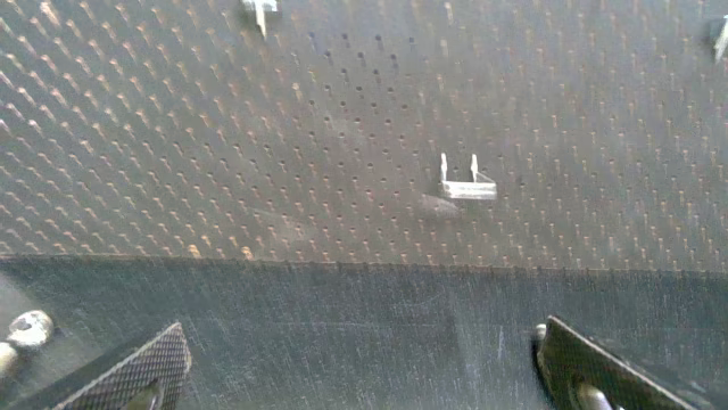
Q: Please report the left/right offset of the hook at <466, 186> from the gripper. No need to be exact.
A: 84 mm to the right to line up with the hook at <466, 186>.
Q: Project the fingertip-to-hook at <466, 186> vector onto the approach axis: how long is it? No need to be exact.
A: Roughly 241 mm ahead of the tips.
